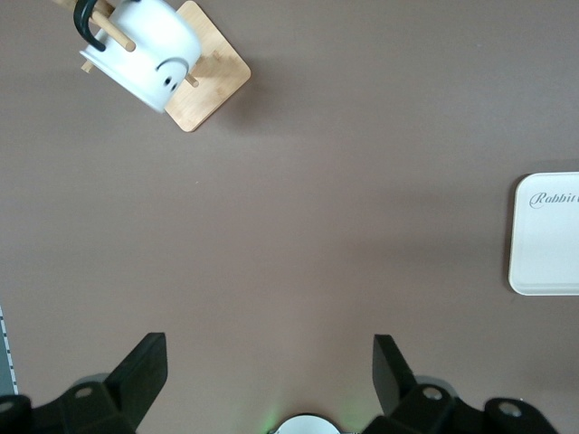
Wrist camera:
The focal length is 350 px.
The gripper's remaining advance to be level with the white cup is 20.0 centimeters.
With the gripper as reference, the white cup sits to the left.
